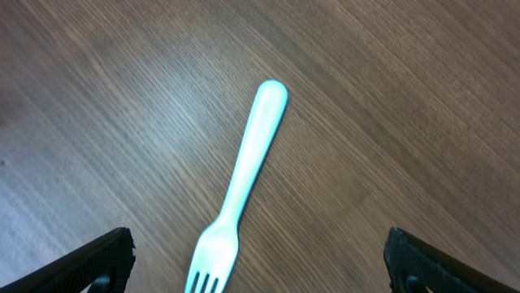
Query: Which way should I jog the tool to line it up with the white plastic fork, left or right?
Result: left
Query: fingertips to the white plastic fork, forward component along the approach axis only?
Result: 49 mm
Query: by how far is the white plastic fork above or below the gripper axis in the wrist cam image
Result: 62 mm down
